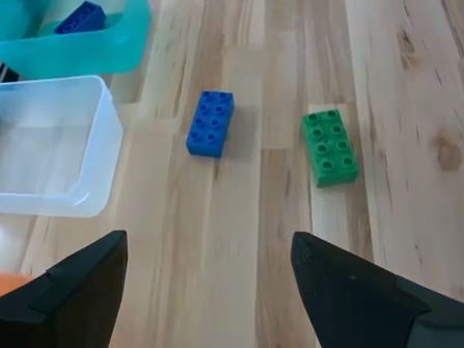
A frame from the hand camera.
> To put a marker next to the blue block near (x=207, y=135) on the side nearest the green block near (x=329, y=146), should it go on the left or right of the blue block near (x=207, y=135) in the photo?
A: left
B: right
B
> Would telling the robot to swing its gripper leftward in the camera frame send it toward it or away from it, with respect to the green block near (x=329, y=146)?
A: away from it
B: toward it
A
